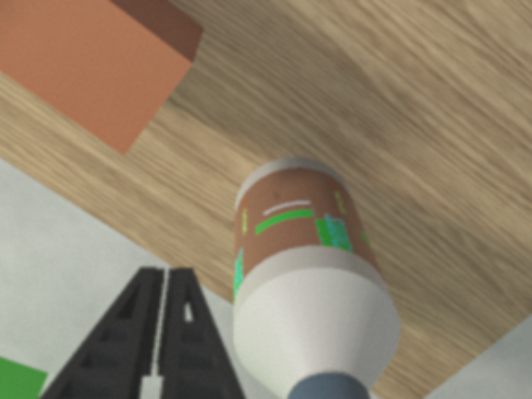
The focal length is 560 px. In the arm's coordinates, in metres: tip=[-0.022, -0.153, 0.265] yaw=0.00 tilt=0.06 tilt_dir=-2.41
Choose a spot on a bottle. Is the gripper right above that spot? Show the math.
Bottle: at (312, 307)
Spot straight below the gripper: (206, 79)
Offset right in the picture ≈ 0.047 m
Offset up in the picture ≈ -0.052 m
Picture right, in the arm's axes = (cos(yaw), sin(yaw)) = (cos(0.00), sin(0.00)) = (1.000, 0.000)
Picture up, in the arm's axes = (-sin(yaw), cos(yaw)) = (0.000, 1.000)
Move = offset right * picture right + offset up * picture up = 0.047 * (1.000, 0.000) + (-0.052) * (0.000, 1.000) = (0.047, -0.052) m
Target = tip + move = (-0.022, -0.153) + (0.047, -0.052) = (0.025, -0.205) m
Distance to move = sqrt(0.047^2 + (-0.052)^2) = 0.070 m
Lined up (within 0.02 m)? 0.070 >= 0.02, so no
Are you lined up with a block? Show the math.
Block: at (54, 13)
Spot straight below the gripper: (206, 79)
Offset right in the picture ≈ -0.054 m
Offset up in the picture ≈ 0.045 m
Picture right, in the arm's axes = (cos(yaw), sin(yaw)) = (cos(0.00), sin(0.00)) = (1.000, 0.000)
Picture up, in the arm's axes = (-sin(yaw), cos(yaw)) = (0.000, 1.000)
Move = offset right * picture right + offset up * picture up = -0.054 * (1.000, 0.000) + 0.045 * (0.000, 1.000) = (-0.054, 0.045) m
Target = tip + move = (-0.022, -0.153) + (-0.054, 0.045) = (-0.076, -0.108) m
Distance to move = sqrt((-0.054)^2 + 0.045^2) = 0.070 m
Lined up (within 0.02 m)? 0.070 >= 0.02, so no
